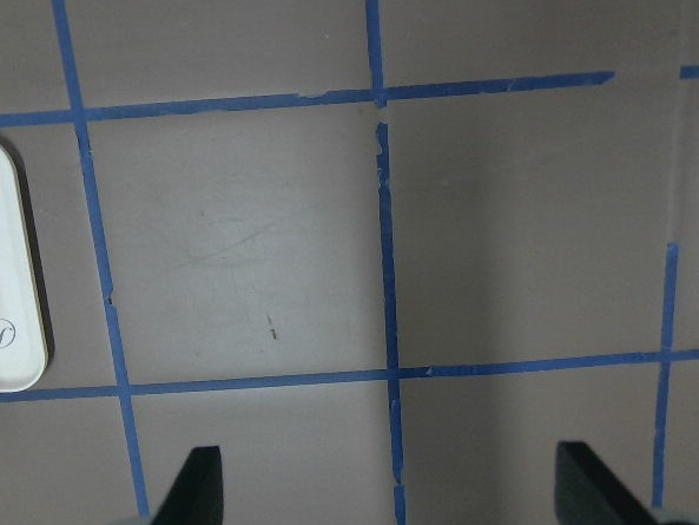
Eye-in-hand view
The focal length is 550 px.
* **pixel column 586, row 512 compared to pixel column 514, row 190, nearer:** Pixel column 586, row 512
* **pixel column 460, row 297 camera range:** 19 inches
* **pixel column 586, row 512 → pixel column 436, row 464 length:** 16 inches
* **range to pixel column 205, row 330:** 19 inches
